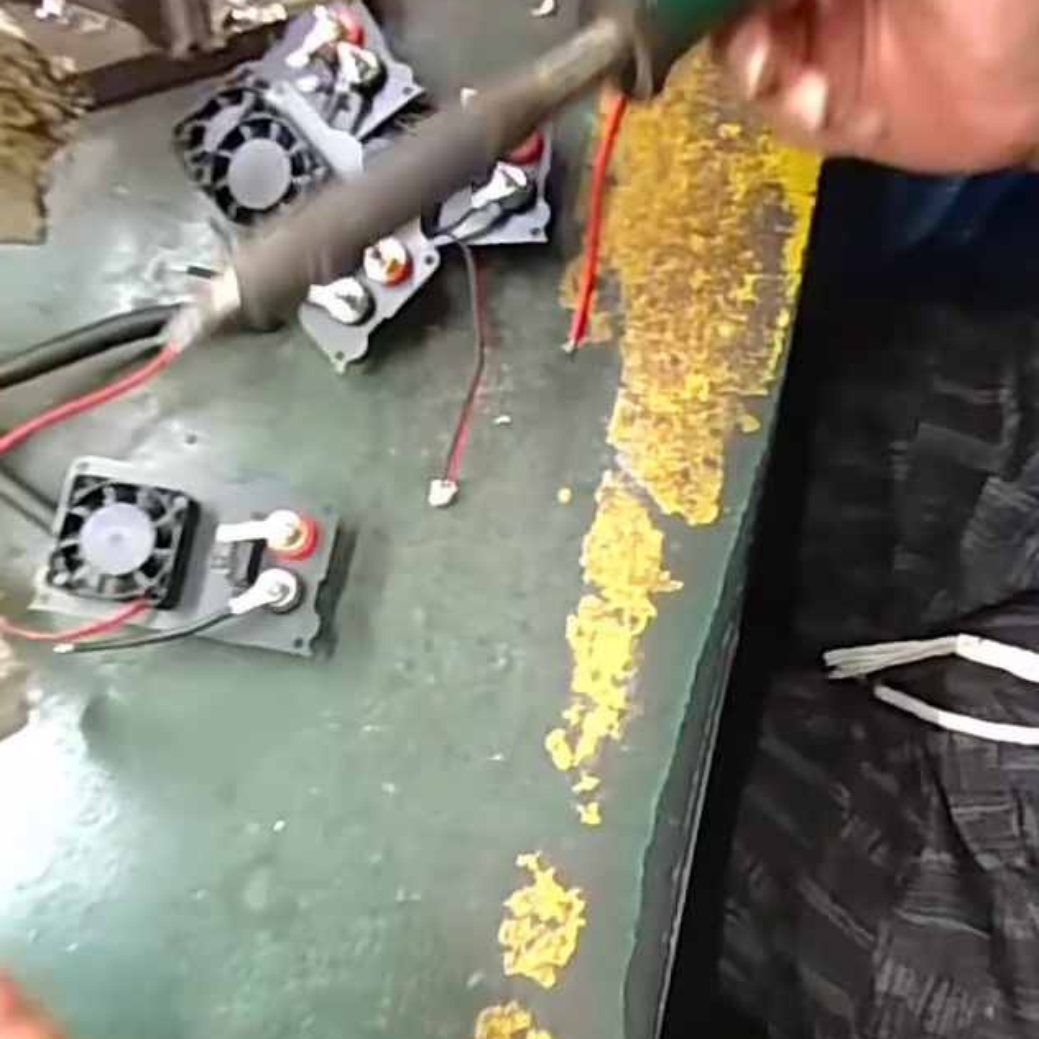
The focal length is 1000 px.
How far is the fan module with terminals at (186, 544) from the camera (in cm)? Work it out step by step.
Opposite edges: (37, 569), (333, 606)
Actual size ~ 10.3 cm
Size in pixels = sqrt((333 - 37)**2 + (606 - 569)**2) = 298 px
Depth = focal length * actual size / size in pixels = 1000 * 10.3 / 298 = 34.6 cm
